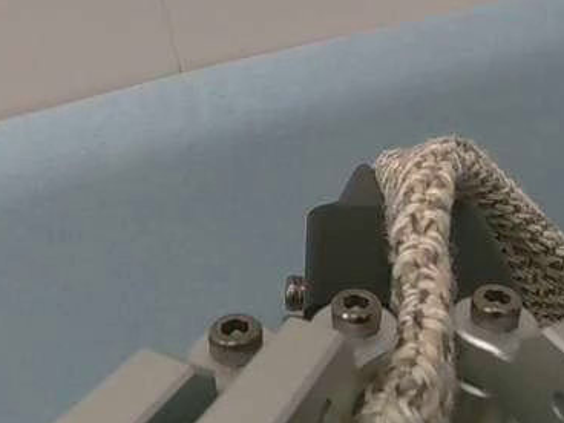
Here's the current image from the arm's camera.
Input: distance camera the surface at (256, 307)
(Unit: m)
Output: 0.479 m, roughly.
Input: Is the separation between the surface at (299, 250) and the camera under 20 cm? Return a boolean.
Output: false
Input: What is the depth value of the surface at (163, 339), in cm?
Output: Approximately 46.6 cm.
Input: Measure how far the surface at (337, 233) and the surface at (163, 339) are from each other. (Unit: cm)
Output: It's about 33.8 cm.
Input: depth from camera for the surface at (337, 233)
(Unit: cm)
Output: Depth: 15.8 cm.
